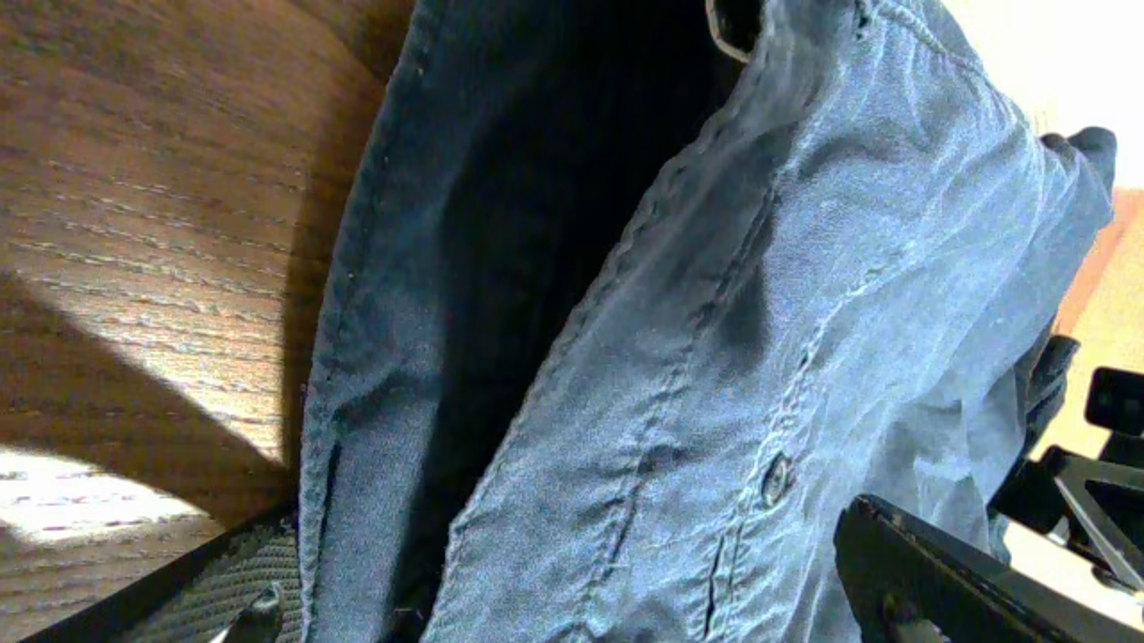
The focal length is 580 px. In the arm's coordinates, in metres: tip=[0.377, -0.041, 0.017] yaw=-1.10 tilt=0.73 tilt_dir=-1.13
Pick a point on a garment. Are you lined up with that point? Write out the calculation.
Garment: pixel (855, 199)
Going straight down, the gripper lands at: (543, 503)
Gap right in the picture ≈ 0.076 m
Gap up in the picture ≈ 0.042 m
Picture right, in the arm's axes = (cos(yaw), sin(yaw)) = (cos(-1.10), sin(-1.10)) = (0.454, -0.891)
Picture up, in the arm's axes = (-sin(yaw), cos(yaw)) = (0.891, 0.454)
Move = gap right · picture right + gap up · picture up = 0.076 · (0.454, -0.891) + 0.042 · (0.891, 0.454) = (0.072, -0.049) m
New position = tip + move = (0.377, -0.041) + (0.072, -0.049) = (0.449, -0.090) m
Distance to move = √(0.072² + (-0.049)²) = 0.087 m
Lined up (within 0.02 m)? 0.087 ≥ 0.02, so no
